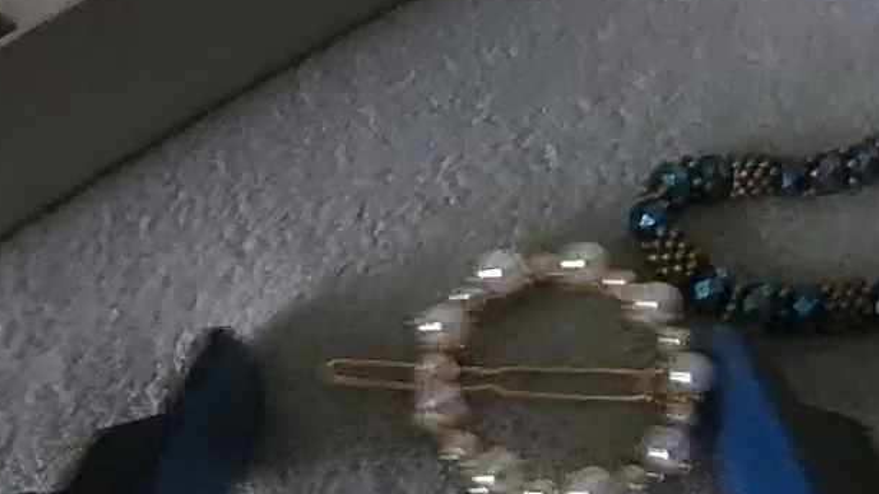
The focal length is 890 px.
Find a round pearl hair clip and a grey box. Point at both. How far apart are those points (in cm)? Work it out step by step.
Round pearl hair clip: at (486, 473), depth ≈ 10.4 cm
Grey box: at (89, 85), depth ≈ 12.3 cm
Gap in the image plane ≈ 7.7 cm
Depth gap = 12.3 − 10.4 = 1.9 cm
Distance = √(gap in the image plane² + depth gap²) = √(7.7² + 1.9²) = 7.9 cm
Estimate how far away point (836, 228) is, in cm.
13.1
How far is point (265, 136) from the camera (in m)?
0.144
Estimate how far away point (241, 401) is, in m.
0.107
